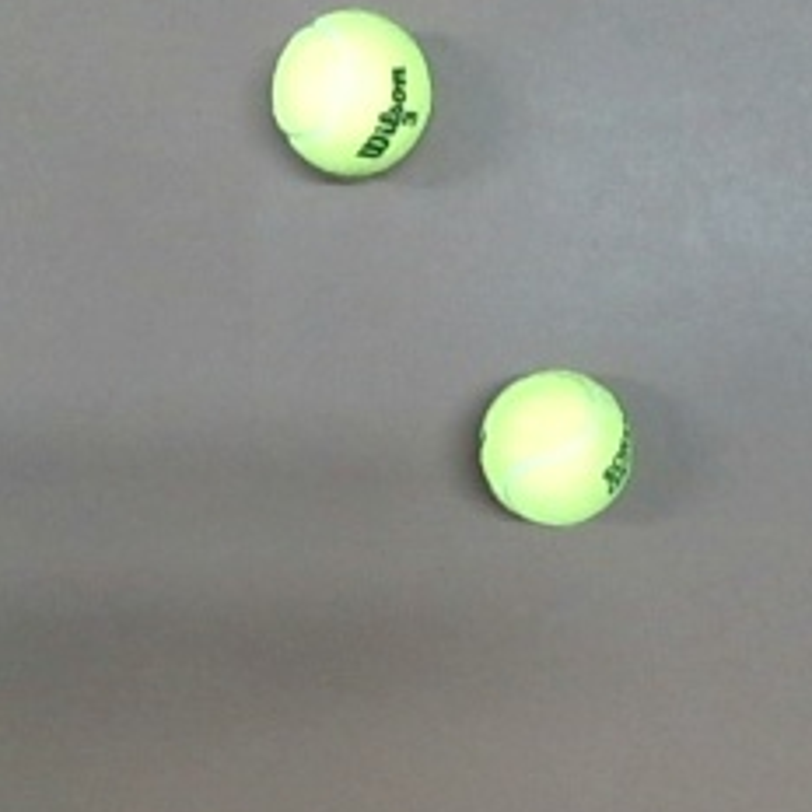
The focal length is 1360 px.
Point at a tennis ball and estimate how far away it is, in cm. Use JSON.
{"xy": [351, 96], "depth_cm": 55.7}
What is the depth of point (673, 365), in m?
0.63
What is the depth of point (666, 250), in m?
0.63
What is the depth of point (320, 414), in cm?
63.0
